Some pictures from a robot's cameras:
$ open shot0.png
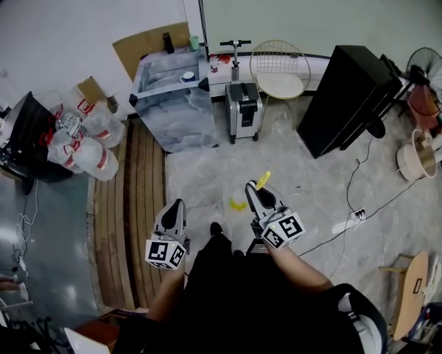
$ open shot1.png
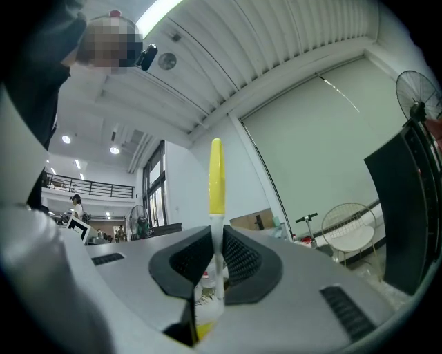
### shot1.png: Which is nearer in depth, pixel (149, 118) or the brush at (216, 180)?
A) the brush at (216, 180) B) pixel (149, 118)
A) the brush at (216, 180)

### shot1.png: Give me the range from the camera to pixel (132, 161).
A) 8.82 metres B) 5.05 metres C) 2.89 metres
B) 5.05 metres

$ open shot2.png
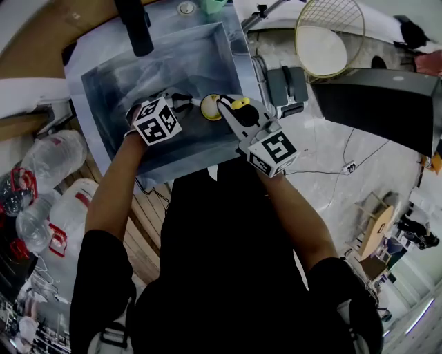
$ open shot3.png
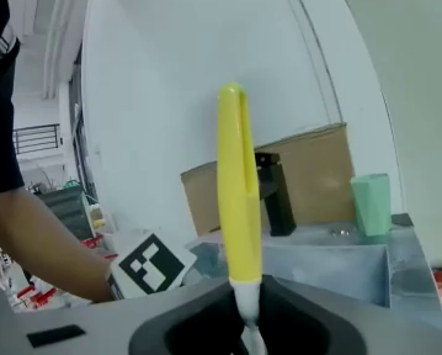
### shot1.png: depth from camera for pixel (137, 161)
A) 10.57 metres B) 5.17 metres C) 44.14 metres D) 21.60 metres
B) 5.17 metres

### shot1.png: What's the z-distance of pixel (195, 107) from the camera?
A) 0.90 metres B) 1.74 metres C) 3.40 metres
B) 1.74 metres

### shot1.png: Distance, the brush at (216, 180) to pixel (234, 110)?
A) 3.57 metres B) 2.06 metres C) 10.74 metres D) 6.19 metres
B) 2.06 metres

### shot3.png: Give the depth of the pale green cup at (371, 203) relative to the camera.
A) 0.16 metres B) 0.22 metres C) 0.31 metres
B) 0.22 metres

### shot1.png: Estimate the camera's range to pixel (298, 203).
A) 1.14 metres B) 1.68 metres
A) 1.14 metres

